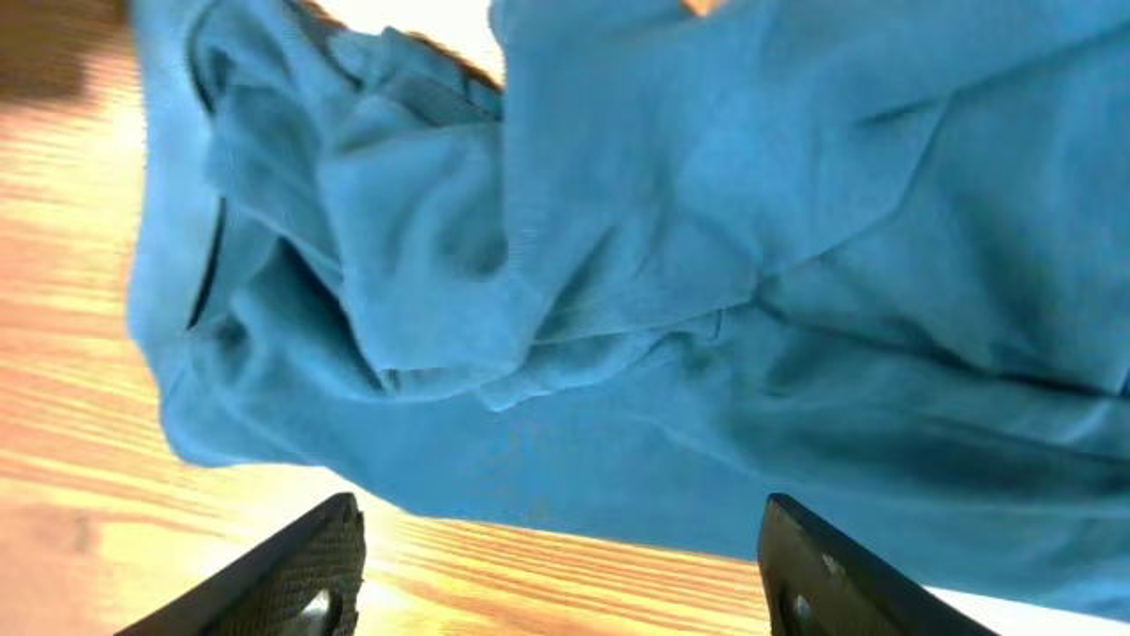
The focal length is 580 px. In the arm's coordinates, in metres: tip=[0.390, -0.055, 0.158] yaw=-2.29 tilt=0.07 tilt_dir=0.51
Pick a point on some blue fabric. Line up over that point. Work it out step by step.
Blue fabric: at (654, 299)
Spot straight below the gripper: (586, 277)
Error right in the image ≈ 0.025 m
Error up in the image ≈ -0.012 m
Image right, in the arm's axes = (cos(yaw), sin(yaw)) = (cos(-2.29), sin(-2.29)) = (-0.659, -0.752)
Image up, in the arm's axes = (-sin(yaw), cos(yaw)) = (0.752, -0.659)
Move = error right × image right + error up × image up = 0.025 × (-0.659, -0.752) + (-0.012) × (0.752, -0.659) = (-0.025, -0.011) m
New position = tip + move = (0.390, -0.055) + (-0.025, -0.011) = (0.365, -0.066) m
Distance to move = √((-0.025)² + (-0.011)²) = 0.027 m
Lined up before moving (within 0.02 m)? 0.027 ≥ 0.02, so no
